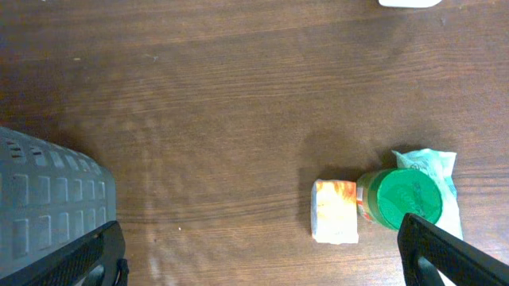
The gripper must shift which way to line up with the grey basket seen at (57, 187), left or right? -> left
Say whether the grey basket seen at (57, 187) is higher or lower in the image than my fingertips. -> higher
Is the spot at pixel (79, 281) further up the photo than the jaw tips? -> no
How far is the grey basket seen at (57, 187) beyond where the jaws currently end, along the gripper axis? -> 126 millimetres
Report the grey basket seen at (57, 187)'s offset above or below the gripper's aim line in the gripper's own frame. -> 71 millimetres down
